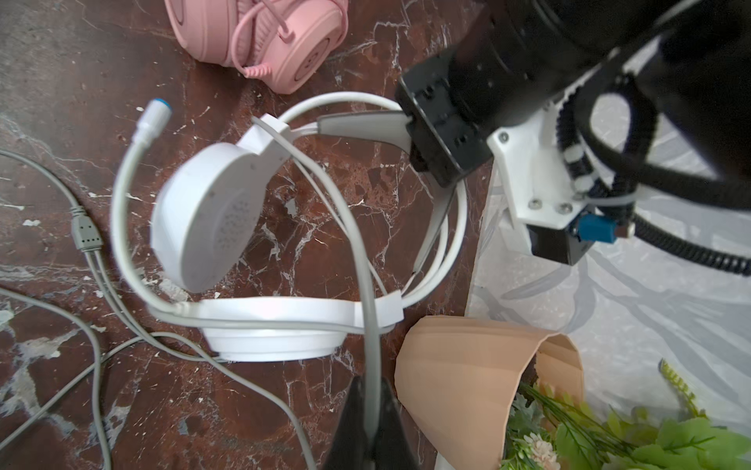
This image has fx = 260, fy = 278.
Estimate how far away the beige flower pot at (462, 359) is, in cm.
31.4
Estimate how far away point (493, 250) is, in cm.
53.7
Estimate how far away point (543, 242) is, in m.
0.172
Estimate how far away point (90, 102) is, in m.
0.222
